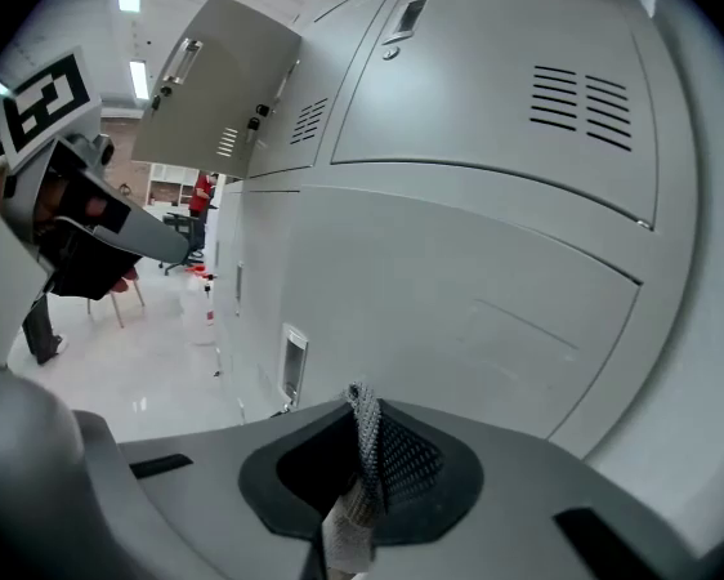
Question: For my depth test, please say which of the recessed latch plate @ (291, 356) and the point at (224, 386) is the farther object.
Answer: the point at (224, 386)

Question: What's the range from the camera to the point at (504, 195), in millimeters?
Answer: about 94 mm

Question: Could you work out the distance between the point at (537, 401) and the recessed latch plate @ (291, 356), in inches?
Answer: about 8.8 in

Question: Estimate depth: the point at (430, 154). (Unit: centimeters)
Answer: about 12.1 cm

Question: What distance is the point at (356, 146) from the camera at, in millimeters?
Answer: about 166 mm

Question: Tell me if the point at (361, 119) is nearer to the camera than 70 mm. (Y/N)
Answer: N

